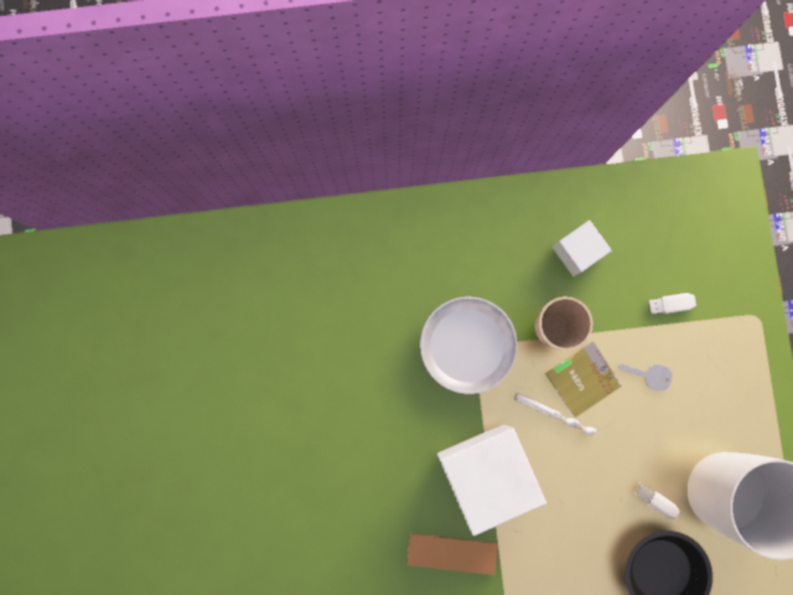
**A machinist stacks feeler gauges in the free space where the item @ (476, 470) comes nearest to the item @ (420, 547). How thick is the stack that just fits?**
15 mm

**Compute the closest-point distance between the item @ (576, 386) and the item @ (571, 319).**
16 mm

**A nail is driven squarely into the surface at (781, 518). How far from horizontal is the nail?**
2 deg

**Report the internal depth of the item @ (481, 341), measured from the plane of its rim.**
16 mm

